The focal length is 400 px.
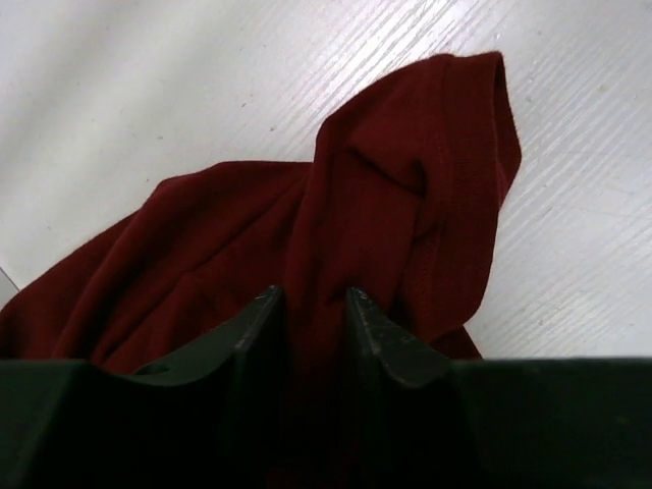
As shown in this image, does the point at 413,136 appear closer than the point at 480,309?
Yes

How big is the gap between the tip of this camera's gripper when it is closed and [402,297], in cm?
3.4

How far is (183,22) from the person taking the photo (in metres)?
0.182

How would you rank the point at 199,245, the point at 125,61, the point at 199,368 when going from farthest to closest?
the point at 125,61
the point at 199,245
the point at 199,368

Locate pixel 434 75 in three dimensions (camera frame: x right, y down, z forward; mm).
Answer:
(40, -66, 149)

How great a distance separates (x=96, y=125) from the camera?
0.197 metres

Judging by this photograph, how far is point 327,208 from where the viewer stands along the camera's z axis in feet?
0.507

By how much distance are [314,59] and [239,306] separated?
11.0 cm

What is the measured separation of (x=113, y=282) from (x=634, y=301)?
0.214 meters

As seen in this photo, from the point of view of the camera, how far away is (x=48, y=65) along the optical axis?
19.9cm

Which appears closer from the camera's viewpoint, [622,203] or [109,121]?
[622,203]

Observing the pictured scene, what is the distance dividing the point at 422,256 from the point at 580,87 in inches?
3.55

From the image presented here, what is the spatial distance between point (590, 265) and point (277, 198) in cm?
13.0

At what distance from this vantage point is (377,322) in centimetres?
10.4

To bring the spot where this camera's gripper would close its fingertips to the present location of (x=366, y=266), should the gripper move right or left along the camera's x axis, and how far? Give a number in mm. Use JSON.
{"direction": "right", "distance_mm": 20}

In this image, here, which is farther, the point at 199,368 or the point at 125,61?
the point at 125,61

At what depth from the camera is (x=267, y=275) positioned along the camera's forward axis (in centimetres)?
16.6

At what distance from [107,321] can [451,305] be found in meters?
0.145

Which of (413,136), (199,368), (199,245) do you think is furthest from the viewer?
(199,245)

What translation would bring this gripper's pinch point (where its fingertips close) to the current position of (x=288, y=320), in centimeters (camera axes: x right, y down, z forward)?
(-0.9, 1.0, 0.0)

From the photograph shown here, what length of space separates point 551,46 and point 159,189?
170 millimetres

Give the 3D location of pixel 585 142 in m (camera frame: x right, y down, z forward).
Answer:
(0.100, -0.042, 0.154)

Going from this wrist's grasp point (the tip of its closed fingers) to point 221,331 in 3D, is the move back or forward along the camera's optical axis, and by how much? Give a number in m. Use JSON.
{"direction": "back", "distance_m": 0.051}

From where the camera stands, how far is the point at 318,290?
15.1 cm

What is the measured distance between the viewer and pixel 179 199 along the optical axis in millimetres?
166

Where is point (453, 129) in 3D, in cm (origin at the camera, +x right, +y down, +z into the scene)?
(4.6, -4.4, 14.6)

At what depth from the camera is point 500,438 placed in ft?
0.097
